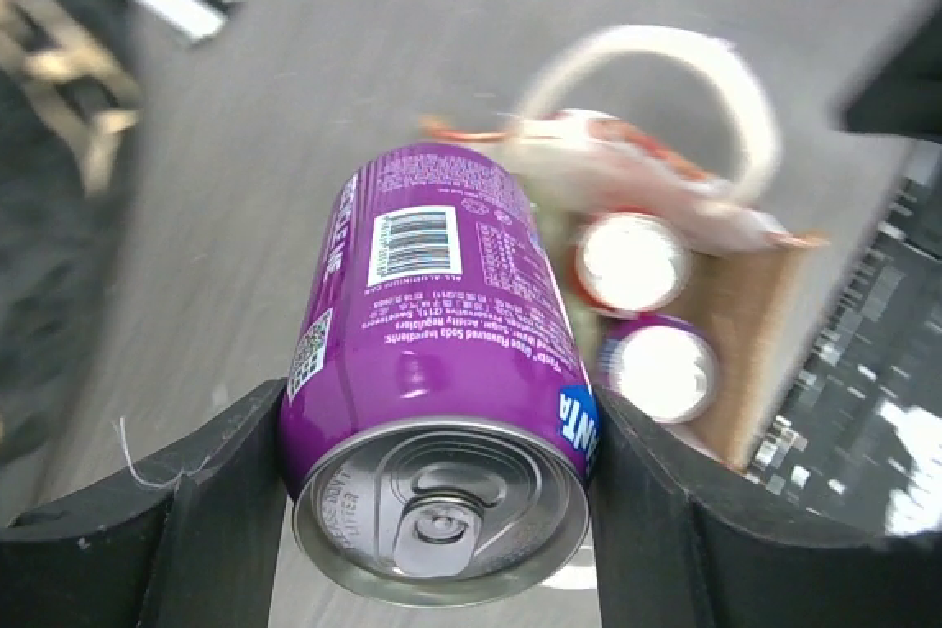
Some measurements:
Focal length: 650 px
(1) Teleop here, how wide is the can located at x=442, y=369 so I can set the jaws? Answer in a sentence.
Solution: I'd estimate 6 centimeters.
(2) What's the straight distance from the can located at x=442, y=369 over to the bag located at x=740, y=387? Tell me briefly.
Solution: Approximately 27 centimeters.
